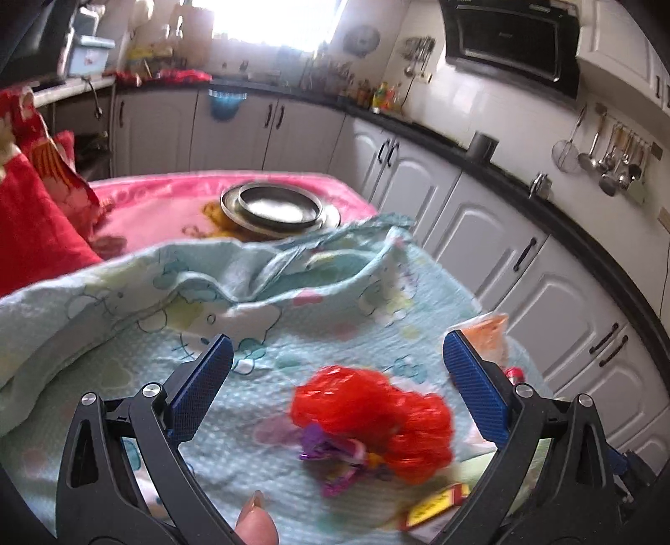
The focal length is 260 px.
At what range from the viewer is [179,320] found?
19.2 centimetres

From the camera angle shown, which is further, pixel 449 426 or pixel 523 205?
pixel 523 205

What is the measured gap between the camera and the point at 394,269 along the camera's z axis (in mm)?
364

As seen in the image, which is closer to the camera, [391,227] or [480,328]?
[480,328]

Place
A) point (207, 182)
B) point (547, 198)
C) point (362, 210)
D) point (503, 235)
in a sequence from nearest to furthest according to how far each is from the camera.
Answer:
point (207, 182) < point (362, 210) < point (503, 235) < point (547, 198)

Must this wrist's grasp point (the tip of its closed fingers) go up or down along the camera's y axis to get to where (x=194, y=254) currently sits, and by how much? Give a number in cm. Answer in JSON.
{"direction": "up", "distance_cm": 4.6}

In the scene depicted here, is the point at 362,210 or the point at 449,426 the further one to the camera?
the point at 362,210

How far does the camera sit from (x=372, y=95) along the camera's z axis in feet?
5.291

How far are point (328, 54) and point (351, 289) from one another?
1.940 metres

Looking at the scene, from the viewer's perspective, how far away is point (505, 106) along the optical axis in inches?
39.53

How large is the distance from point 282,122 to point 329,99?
13.86 inches

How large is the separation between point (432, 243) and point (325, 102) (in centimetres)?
95.4

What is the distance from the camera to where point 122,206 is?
294 millimetres

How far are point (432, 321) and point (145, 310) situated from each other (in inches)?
12.84

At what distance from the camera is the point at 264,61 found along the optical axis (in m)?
1.285

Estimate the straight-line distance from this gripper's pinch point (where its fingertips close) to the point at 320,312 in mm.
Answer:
125

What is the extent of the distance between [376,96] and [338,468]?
1.963 m

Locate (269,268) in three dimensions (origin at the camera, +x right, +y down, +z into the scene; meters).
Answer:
(-0.069, 0.001, 0.266)

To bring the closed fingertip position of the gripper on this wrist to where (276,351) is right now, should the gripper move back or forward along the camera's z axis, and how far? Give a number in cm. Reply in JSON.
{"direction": "forward", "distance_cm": 7.9}

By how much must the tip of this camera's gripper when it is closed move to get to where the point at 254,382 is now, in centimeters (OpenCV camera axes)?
(-6.3, 5.5, 5.1)

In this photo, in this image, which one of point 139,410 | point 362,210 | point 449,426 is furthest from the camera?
point 362,210

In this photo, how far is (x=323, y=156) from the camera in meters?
1.435

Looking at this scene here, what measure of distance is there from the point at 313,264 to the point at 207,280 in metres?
0.128

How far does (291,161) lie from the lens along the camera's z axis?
53.85 inches

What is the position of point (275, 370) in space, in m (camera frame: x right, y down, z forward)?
(-0.048, 0.084, 0.194)

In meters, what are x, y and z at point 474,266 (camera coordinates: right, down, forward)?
(0.499, -0.002, 0.828)

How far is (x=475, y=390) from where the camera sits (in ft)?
0.253
